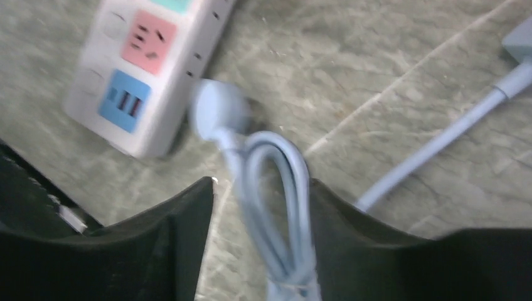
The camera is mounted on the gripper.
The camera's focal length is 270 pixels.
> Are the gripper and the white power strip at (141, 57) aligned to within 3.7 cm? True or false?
false
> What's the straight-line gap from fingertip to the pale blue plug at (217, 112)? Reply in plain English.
4.6 cm, roughly.
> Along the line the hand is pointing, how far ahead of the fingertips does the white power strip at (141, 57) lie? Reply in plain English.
7.9 cm.
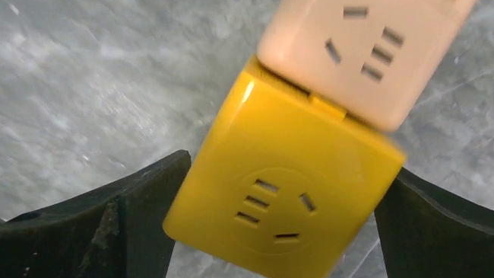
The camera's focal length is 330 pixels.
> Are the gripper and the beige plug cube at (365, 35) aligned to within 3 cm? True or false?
false
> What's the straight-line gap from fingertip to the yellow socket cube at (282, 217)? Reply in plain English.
4.8 cm, roughly.
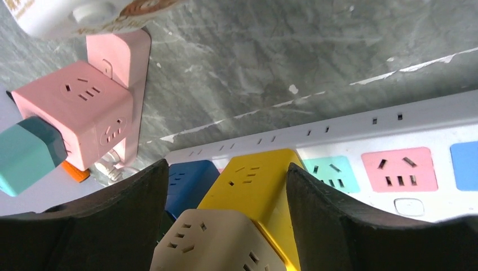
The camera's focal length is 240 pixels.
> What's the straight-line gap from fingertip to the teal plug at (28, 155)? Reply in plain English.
13.8 cm, roughly.
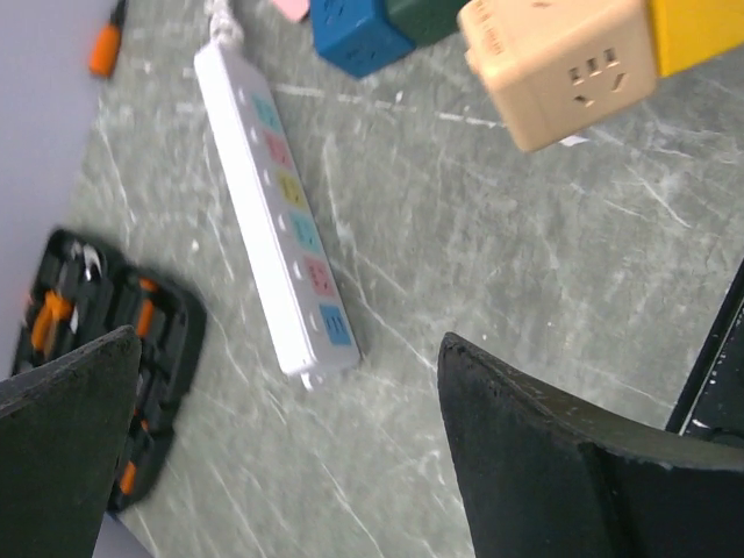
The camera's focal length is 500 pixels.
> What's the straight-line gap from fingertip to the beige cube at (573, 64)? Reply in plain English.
15.2 cm, roughly.
